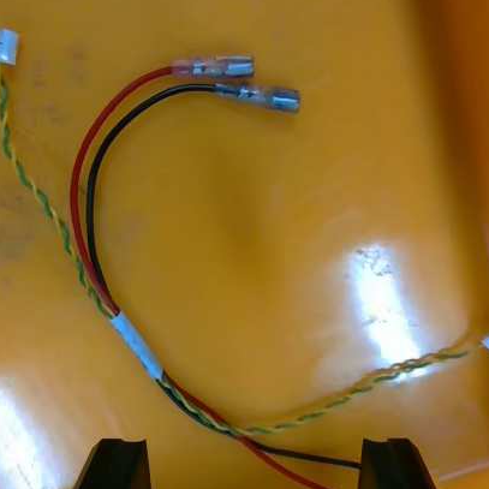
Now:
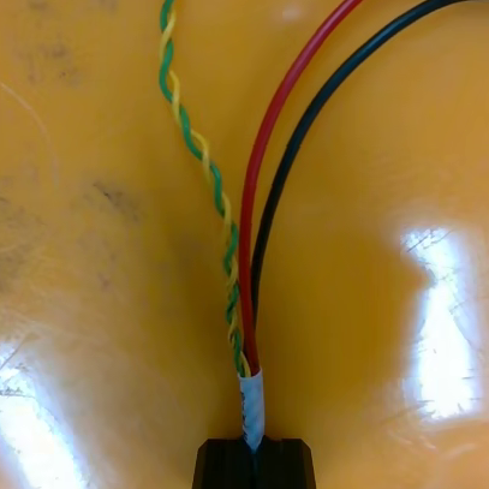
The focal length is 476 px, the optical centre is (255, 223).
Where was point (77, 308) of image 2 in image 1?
[67, 267]
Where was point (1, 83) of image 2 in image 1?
[16, 128]
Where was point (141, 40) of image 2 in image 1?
[98, 98]
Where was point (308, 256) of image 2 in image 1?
[210, 222]
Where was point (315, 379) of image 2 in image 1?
[225, 305]
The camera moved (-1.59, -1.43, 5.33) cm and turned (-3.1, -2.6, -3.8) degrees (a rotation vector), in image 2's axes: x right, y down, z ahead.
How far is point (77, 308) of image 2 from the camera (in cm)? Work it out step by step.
Match in image 1: (67, 267)
Lens distortion: small
With the camera's turn undone = (67, 267) rotated by (3.1, 2.6, 3.8) degrees = (90, 229)
Disparity in y = 229 - 308 = -79 px
Pixels from centre = 229 - 223 = 6 px
Depth = (focal length * move down - pixels from centre * move ahead) / disparity = (476 * (-1.43) - 6 * 5.33) / (-79) = (-680.68 - 31.98) / (-79) = -712.66 / (-79) = 9.0 cm
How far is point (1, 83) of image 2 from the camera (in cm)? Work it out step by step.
Match in image 1: (16, 128)
Lens distortion: small
With the camera's turn undone = (16, 128) rotated by (3.1, 2.6, 3.8) degrees = (47, 88)
Disparity in x = 47 - 1 = 46 px
Pixels from centre = 47 - 255 = -208 px
Depth = (focal length * move right - pixels from centre * move ahead) / disparity = (476 * (-1.59) - (-208) * 5.33) / 46 = (-756.84 - (-1108.64)) / 46 = 351.8 / 46 = 7.6 cm
